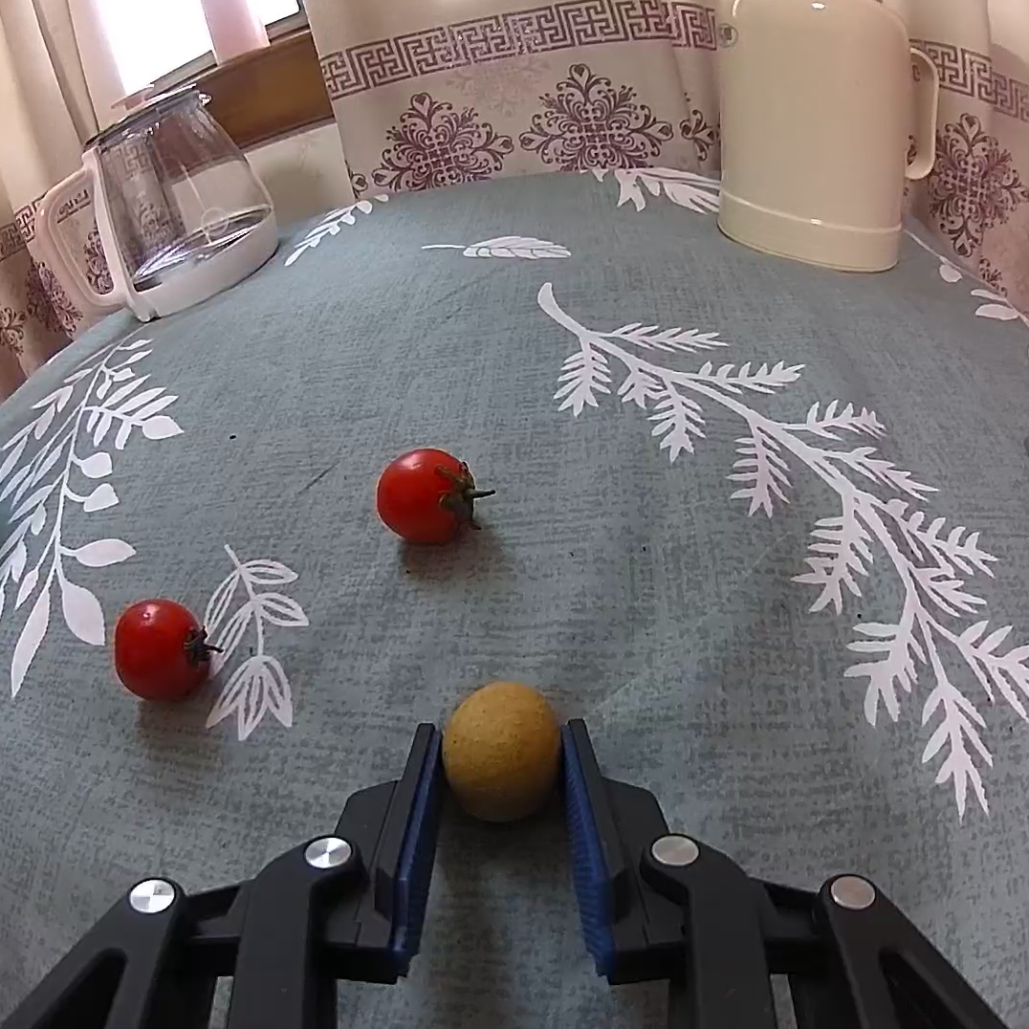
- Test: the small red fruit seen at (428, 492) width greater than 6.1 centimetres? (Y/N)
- N
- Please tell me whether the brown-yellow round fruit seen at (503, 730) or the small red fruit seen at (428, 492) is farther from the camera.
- the small red fruit
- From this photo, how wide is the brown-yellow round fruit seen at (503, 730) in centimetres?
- 2.3 centimetres
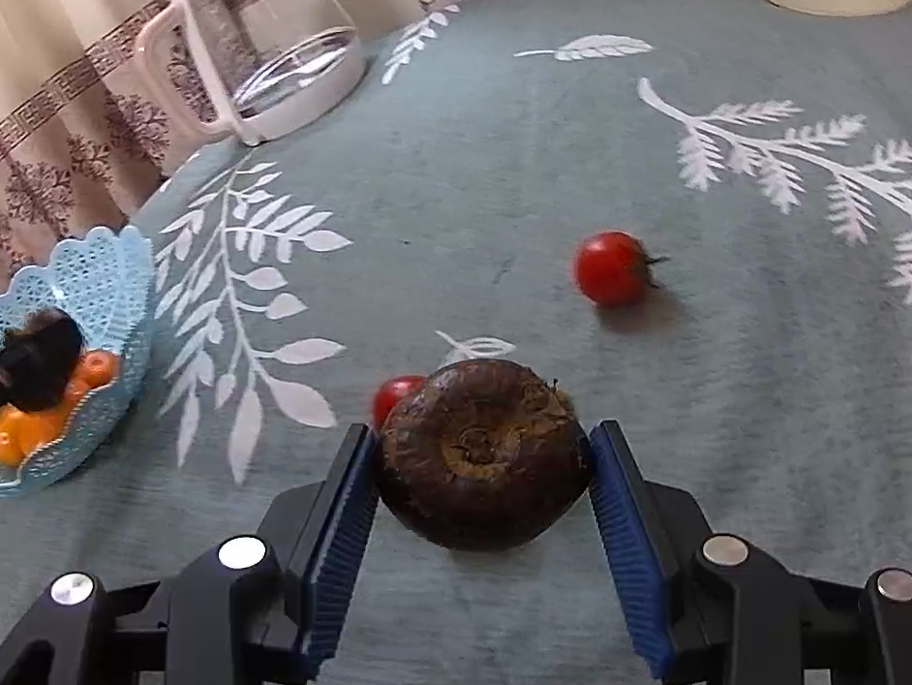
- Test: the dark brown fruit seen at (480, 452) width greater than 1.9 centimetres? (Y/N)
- Y
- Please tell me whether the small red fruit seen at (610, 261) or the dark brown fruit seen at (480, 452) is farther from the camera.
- the small red fruit
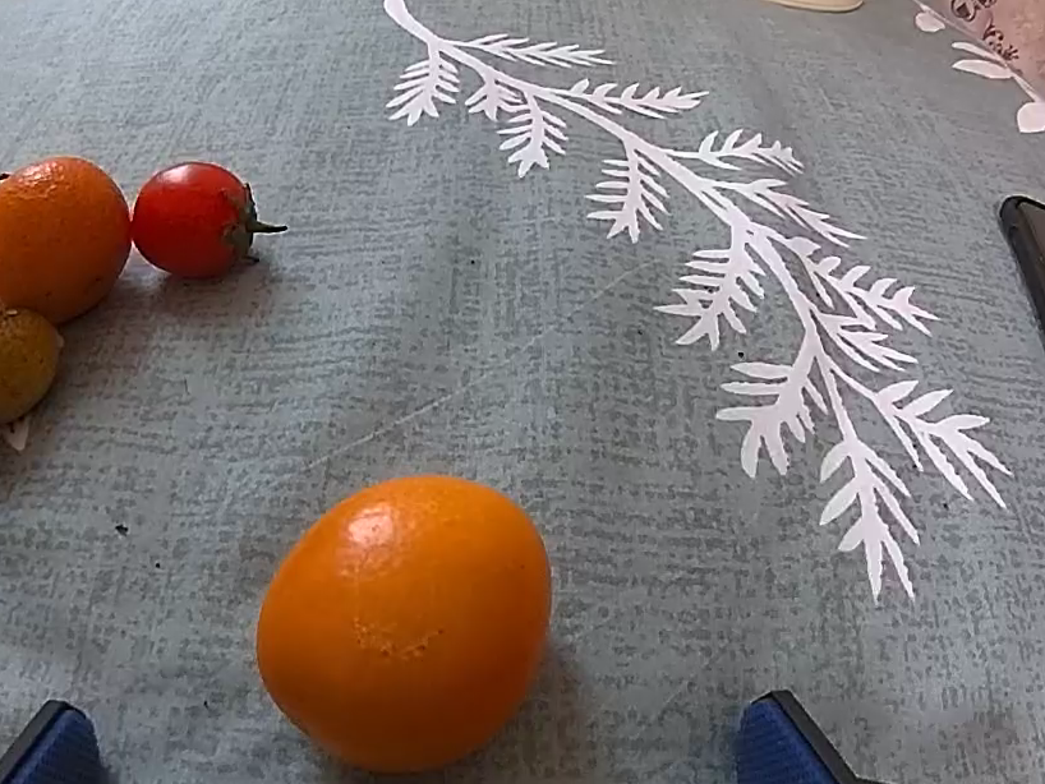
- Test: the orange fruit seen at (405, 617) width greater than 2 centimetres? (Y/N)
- Y
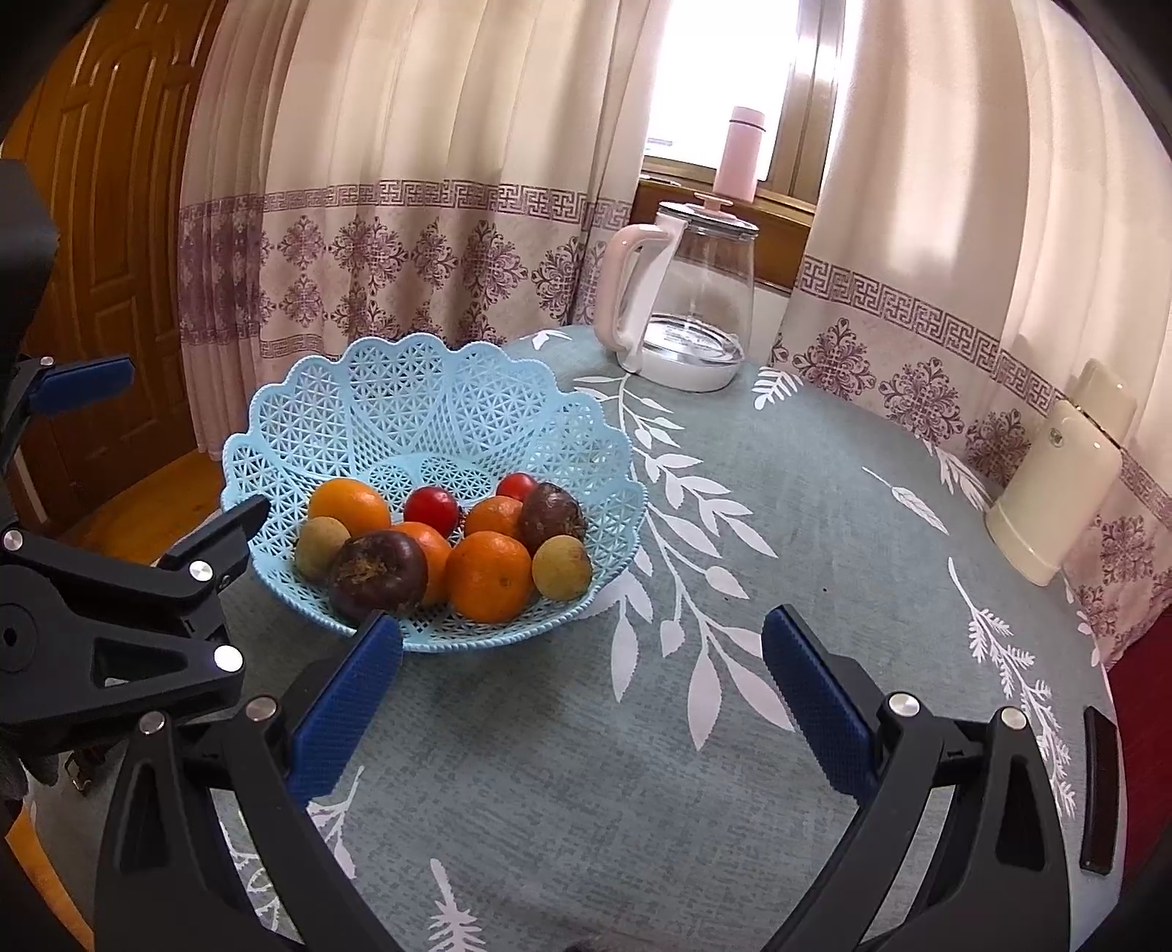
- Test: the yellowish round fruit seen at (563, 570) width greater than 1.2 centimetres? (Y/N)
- Y
